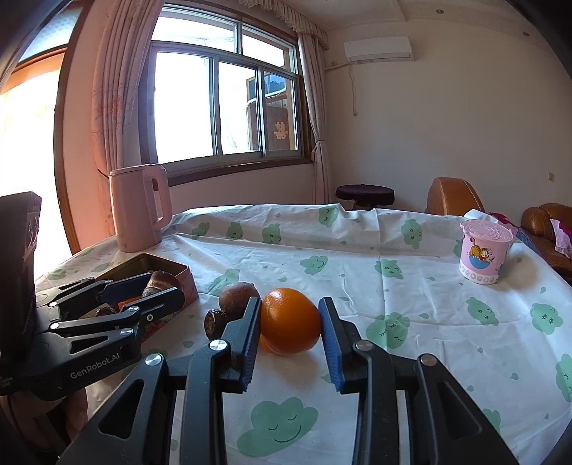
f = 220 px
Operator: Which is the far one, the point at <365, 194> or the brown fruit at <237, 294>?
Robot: point at <365, 194>
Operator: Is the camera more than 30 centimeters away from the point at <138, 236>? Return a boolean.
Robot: True
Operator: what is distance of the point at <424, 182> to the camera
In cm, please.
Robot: 195.4
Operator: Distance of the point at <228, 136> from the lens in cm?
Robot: 155.3
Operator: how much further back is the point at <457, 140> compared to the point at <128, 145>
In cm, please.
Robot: 71.2
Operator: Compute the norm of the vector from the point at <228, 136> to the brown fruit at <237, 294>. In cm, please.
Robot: 167.9
